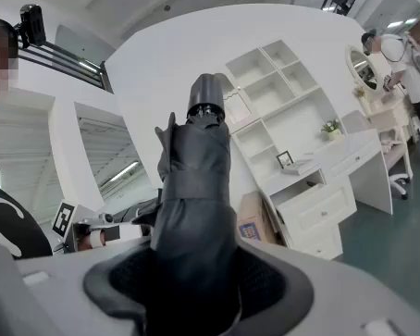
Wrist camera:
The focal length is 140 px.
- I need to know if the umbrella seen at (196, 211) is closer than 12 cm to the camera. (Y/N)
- Y
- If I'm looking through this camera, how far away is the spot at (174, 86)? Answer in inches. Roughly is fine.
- It's about 62 in away.
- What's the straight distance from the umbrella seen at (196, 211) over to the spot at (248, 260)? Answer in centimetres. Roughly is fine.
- Roughly 5 cm.
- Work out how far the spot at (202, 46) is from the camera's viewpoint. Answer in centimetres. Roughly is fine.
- The depth is 147 cm.
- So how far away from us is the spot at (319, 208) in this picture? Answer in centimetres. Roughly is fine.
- The depth is 58 cm.
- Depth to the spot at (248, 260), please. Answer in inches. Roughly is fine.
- I'd estimate 3 in.
